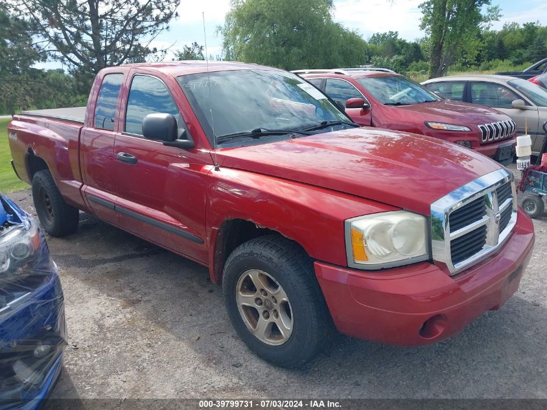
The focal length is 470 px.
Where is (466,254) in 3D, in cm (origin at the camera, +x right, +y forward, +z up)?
(107, 259, -28)

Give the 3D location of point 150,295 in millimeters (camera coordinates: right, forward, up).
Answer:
(-1060, 4031, -779)

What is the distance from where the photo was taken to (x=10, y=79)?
20.1m

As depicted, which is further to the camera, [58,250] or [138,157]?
[58,250]

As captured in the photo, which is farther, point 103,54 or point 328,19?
point 328,19

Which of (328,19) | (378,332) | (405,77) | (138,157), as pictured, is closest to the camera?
(378,332)

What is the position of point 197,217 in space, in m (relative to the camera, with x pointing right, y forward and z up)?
(-0.53, 3.30, -0.09)

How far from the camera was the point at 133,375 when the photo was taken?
2960mm

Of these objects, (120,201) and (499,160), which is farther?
(499,160)

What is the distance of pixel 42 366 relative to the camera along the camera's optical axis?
2.35 m

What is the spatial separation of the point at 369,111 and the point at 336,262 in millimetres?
5027

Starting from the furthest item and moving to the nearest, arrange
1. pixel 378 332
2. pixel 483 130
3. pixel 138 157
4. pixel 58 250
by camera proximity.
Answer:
pixel 483 130
pixel 58 250
pixel 138 157
pixel 378 332

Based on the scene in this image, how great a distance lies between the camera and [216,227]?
3.15m

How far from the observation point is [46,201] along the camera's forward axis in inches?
219

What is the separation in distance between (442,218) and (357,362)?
45.9 inches

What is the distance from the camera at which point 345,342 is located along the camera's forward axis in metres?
3.24

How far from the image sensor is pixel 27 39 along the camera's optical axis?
1893 cm

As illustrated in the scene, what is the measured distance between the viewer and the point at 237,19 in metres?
32.5

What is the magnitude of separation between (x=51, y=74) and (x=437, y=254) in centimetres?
2149

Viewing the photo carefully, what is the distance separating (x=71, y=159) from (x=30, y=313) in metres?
2.74

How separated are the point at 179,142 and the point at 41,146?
8.69 feet

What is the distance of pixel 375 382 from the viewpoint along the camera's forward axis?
9.22 feet

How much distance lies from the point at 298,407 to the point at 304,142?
1703mm
